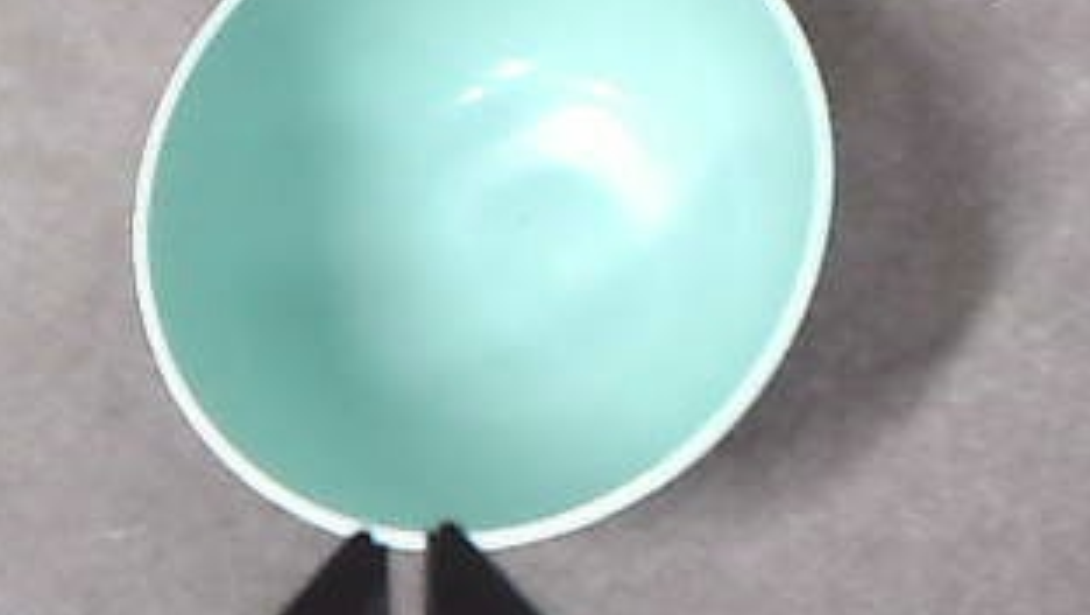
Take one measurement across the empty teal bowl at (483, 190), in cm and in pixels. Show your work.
True span ≈ 11.8 cm
Opposite edges: (141, 172), (827, 231)
Span in pixels = √((827 − 141)² + (231 − 172)²) = 689 px
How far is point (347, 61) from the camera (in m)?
0.303
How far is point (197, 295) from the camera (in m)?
0.280
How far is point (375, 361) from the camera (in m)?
0.303
